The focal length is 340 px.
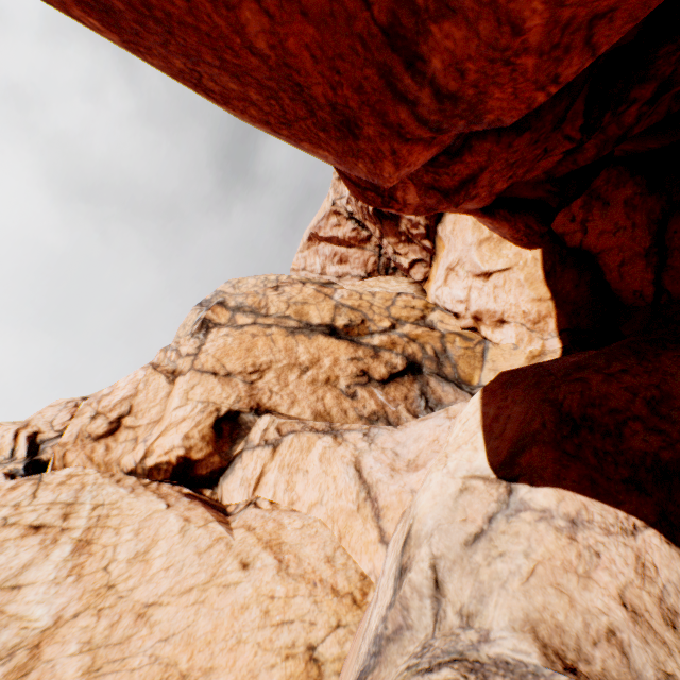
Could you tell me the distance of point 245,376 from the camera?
17688 mm

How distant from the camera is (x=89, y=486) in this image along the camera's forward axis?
13.3 metres

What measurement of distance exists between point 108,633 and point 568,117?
14.4 metres

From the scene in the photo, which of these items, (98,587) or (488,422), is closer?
(488,422)

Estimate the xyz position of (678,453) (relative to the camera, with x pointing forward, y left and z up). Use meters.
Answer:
(3.97, -3.95, -1.32)

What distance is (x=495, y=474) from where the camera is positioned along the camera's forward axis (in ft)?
13.4

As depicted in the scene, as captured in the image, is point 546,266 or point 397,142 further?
point 546,266

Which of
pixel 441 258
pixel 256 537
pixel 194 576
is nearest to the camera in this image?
pixel 194 576

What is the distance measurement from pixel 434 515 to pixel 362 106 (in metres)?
4.29

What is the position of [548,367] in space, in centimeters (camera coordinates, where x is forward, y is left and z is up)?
(479, -294, -38)

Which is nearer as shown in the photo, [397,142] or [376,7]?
[376,7]

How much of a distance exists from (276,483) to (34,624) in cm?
699

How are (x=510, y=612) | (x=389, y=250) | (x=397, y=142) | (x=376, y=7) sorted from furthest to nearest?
(x=389, y=250), (x=510, y=612), (x=397, y=142), (x=376, y=7)

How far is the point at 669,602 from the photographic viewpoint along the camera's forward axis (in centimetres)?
321

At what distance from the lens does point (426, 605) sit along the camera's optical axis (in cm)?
369

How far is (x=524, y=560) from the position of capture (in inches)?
134

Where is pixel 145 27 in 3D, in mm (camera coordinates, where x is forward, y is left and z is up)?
(2221, 1273, 2044)

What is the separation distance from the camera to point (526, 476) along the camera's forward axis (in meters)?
3.76

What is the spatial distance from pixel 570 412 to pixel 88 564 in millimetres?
13334

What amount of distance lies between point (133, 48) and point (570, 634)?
6063mm

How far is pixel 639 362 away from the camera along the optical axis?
4.32 metres

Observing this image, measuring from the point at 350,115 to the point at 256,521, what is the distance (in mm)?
11508

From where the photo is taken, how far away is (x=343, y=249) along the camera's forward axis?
3794 cm
